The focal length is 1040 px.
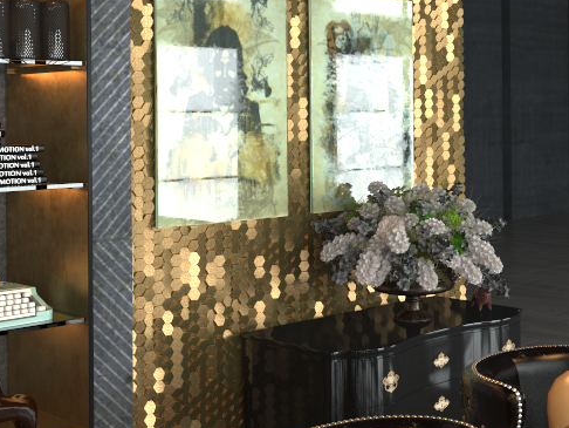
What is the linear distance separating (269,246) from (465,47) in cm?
1176

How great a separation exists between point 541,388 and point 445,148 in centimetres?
316

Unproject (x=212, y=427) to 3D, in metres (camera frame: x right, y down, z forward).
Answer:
(-0.31, 0.93, 4.77)

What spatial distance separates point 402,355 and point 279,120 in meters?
1.22

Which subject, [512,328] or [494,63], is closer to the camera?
[512,328]

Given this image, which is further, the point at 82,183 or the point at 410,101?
the point at 410,101

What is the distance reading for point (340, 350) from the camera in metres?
4.37

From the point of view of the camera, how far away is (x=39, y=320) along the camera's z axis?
391cm

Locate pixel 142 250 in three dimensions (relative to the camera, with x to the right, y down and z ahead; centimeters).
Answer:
(-59, 15, 446)

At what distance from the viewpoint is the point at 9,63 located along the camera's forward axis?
3739 millimetres

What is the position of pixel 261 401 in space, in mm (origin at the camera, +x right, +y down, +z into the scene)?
(-93, 816, 4706)

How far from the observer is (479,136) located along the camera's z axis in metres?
16.3

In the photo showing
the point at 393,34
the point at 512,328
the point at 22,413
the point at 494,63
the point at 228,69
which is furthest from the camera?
the point at 494,63

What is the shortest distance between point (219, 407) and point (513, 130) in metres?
12.7

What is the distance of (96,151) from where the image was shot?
13.1 feet

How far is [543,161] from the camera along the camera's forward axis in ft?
56.3

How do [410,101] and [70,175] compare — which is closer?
[70,175]

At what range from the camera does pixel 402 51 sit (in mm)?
5348

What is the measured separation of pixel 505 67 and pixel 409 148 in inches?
459

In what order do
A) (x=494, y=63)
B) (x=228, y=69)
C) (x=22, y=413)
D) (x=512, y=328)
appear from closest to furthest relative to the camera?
(x=22, y=413) → (x=228, y=69) → (x=512, y=328) → (x=494, y=63)

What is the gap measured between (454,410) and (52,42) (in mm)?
2418

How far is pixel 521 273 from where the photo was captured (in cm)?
1103

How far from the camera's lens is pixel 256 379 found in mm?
4725
